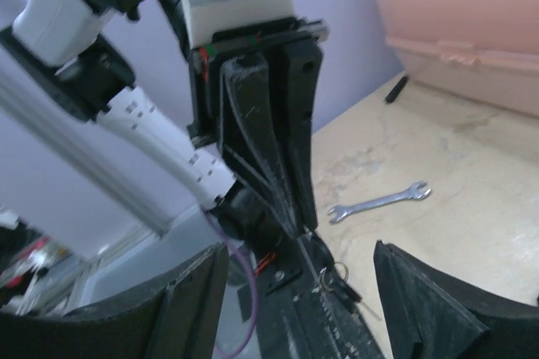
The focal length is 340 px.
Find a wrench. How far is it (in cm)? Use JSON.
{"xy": [414, 193], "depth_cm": 52.0}
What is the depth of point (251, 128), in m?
0.186
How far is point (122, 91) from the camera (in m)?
0.441
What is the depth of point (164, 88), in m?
0.695
